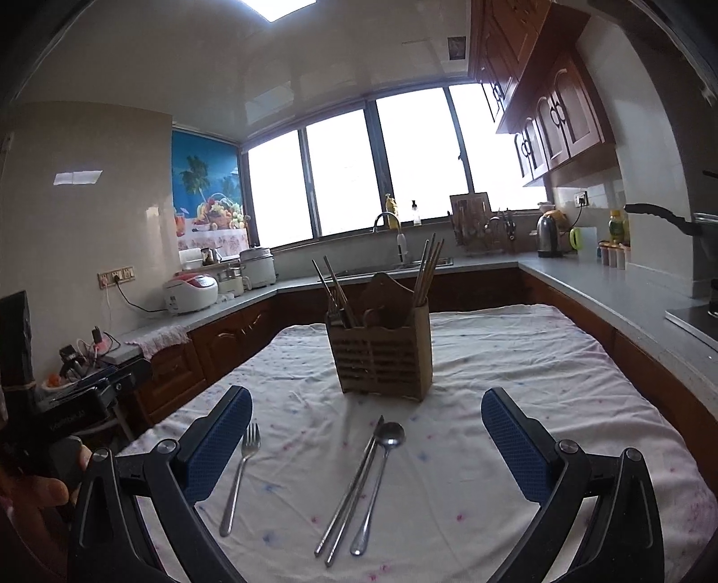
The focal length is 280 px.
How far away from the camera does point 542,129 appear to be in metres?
0.98

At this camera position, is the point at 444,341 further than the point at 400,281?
No

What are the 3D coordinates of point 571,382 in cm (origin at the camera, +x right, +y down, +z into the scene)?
(31.3, 11.3, 32.1)

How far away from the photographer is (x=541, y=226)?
1227 millimetres

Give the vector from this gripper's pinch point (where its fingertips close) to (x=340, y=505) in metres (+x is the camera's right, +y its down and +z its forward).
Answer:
(-0.025, 0.159, 0.093)

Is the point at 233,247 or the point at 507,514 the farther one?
the point at 233,247

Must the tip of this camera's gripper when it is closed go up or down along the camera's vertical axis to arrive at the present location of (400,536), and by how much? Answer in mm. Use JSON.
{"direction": "down", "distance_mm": 162}

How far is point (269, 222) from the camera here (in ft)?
8.00

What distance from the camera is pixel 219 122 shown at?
1722mm

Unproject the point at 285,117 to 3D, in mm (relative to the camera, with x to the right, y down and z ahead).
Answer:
(-733, -1755, 2036)

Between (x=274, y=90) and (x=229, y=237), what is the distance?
52.09 inches

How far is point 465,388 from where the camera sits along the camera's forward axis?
0.39m

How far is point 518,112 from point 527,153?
27.2cm

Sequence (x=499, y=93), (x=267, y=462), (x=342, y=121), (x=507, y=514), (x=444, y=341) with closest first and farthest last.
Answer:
1. (x=507, y=514)
2. (x=267, y=462)
3. (x=444, y=341)
4. (x=499, y=93)
5. (x=342, y=121)

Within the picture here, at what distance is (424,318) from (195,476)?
364mm

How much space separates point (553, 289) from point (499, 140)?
1.60 m

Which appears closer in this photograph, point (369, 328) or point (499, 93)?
point (369, 328)

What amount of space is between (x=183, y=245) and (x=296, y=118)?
1523 millimetres

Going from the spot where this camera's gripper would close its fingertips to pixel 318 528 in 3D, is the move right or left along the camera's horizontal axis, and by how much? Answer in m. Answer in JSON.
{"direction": "left", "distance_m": 0.044}

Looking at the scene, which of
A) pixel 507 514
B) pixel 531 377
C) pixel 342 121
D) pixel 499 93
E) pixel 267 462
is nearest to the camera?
pixel 507 514

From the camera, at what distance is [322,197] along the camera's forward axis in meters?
2.24

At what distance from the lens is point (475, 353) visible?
50.0 cm

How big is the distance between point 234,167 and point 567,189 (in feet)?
9.30

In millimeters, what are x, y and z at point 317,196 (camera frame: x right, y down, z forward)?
(-411, -970, 2258)

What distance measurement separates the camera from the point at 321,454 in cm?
30.4

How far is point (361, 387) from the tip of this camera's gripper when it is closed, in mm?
321

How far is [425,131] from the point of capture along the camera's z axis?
6.076 ft
